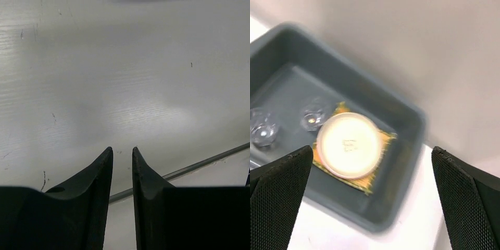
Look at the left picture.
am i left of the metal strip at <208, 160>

yes

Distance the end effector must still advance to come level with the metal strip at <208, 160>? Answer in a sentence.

The fingertips would come level with the metal strip at <208, 160> after a forward move of 14.5 cm.

